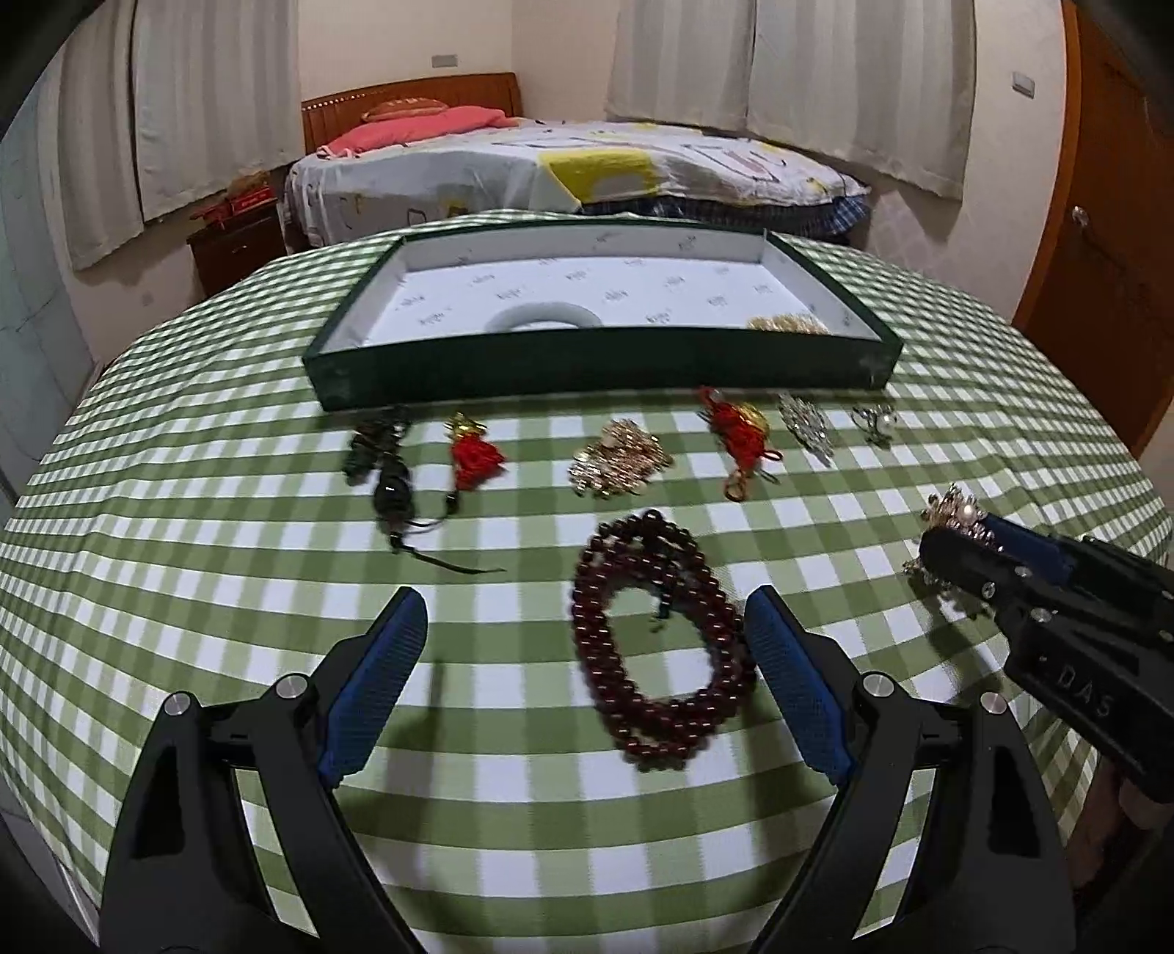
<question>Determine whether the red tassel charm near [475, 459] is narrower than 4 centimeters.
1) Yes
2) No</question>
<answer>1</answer>
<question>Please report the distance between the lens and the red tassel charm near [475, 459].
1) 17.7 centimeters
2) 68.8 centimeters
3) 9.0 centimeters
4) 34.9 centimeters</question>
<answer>1</answer>
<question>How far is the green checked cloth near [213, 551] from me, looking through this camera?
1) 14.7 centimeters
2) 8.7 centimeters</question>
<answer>1</answer>
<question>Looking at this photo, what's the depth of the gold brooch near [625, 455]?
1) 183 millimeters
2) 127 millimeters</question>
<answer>1</answer>
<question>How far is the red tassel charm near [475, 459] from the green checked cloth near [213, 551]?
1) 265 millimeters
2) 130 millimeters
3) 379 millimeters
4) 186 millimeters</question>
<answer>2</answer>
